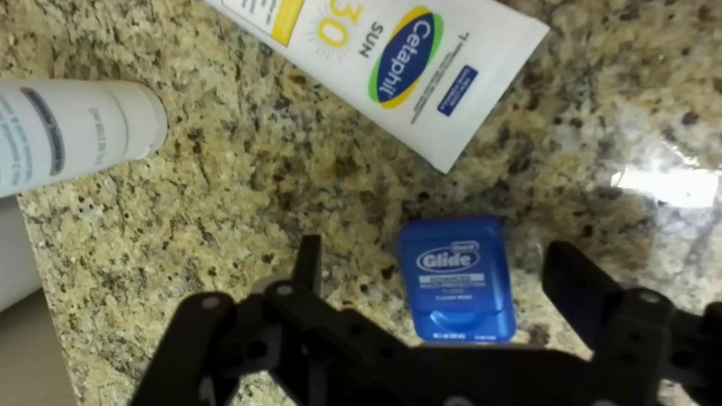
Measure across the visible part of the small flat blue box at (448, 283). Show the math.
Real size ≈ 4.0 cm
Opposite edges: (404, 289), (509, 275)
Size in pixels = √((509 − 404)² + (289 − 275)²) = 106 px
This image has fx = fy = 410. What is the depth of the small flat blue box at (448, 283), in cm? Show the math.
Depth = focal length × real size ÷ size in pixels = 410 × 4.0 ÷ 106 = 15.5 cm
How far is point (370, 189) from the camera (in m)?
0.181
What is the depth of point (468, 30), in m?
0.143
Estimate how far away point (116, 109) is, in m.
0.177
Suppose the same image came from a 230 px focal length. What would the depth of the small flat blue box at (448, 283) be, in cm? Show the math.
Depth = focal length × real size ÷ size in pixels = 230 × 4.0 ÷ 106 = 8.7 cm
